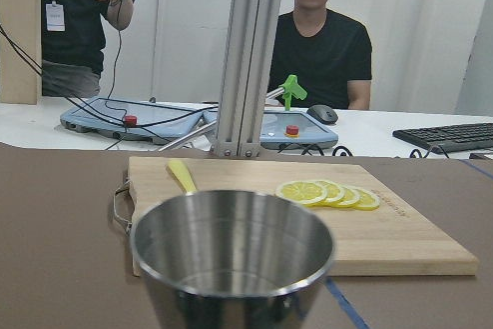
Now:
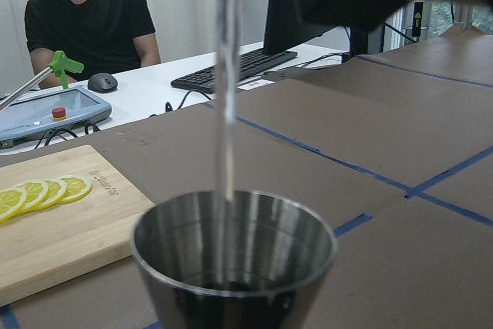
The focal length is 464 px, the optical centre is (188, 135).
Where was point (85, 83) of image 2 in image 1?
[304, 110]
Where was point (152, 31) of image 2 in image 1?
[368, 78]
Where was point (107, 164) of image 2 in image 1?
[385, 187]
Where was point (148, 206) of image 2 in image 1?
[444, 236]
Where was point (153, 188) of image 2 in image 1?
[433, 223]
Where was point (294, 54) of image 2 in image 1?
out of view
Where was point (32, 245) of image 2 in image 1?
[342, 234]
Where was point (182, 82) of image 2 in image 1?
[406, 134]
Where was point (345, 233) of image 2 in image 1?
out of view
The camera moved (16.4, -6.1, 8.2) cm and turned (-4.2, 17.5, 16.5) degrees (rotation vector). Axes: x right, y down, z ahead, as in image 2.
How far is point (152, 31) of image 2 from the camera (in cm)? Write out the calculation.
Same point in image 1: (368, 78)
Lens distortion: small
With the camera's turn undone = (368, 78) rotated by (4.2, -17.5, -16.5) degrees = (194, 21)
Disparity in x = 194 − 152 = 42 px
Pixels from centre = 194 − 188 = 6 px
Depth = (focal length × move right − pixels from centre × move ahead) ÷ disparity = (464 × 16.4 − 6 × 8.2) ÷ 42 = (7609.6 − 49.2) ÷ 42 = 7560.4 ÷ 42 = 180.0 cm
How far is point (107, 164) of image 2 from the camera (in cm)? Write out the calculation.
Same point in image 1: (385, 187)
Lens distortion: small
With the camera's turn undone = (385, 187) rotated by (4.2, -17.5, -16.5) degrees = (235, 116)
Disparity in x = 235 − 107 = 128 px
Pixels from centre = 235 − 188 = 47 px
Depth = (focal length × move right − pixels from centre × move ahead) ÷ disparity = (464 × 16.4 − 47 × 8.2) ÷ 128 = (7609.6 − 385.4) ÷ 128 = 7224.2 ÷ 128 = 56.4 cm
